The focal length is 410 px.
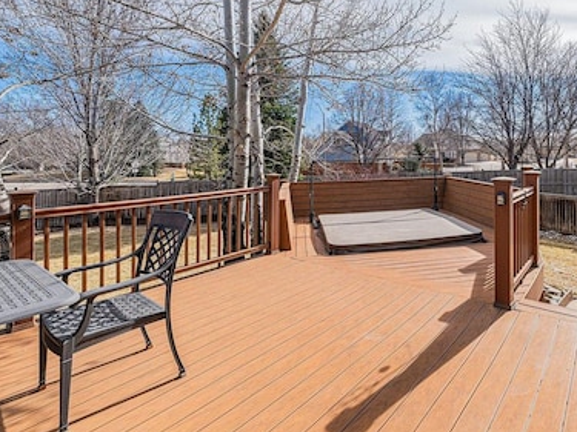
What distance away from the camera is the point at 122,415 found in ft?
7.79

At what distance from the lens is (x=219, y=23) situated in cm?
684

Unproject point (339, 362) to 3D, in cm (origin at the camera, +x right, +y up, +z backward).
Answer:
(35, -90, -269)

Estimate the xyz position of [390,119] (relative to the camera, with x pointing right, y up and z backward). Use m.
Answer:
(5.24, 4.97, -20.15)

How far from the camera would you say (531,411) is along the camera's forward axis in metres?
1.97

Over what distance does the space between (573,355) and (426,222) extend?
3.98 metres

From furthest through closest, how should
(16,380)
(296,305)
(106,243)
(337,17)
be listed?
(106,243)
(337,17)
(296,305)
(16,380)

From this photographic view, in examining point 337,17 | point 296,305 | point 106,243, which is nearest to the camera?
point 296,305

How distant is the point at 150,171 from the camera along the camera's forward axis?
16609mm

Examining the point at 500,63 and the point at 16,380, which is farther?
the point at 500,63

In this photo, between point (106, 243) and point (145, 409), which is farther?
point (106, 243)

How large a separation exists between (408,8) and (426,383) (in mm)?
5334

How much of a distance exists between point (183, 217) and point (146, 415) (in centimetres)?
106

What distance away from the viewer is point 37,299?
1.98 m

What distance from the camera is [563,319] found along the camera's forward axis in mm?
2869

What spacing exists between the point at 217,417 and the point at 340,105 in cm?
625

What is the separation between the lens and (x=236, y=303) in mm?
3872

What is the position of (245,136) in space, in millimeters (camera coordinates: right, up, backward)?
(-571, 1199, -6217)

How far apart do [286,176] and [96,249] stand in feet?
17.7

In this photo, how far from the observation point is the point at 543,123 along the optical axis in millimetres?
15136

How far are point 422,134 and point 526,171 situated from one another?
64.3 feet

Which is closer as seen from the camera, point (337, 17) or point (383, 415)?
point (383, 415)

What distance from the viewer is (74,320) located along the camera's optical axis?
2.50 metres
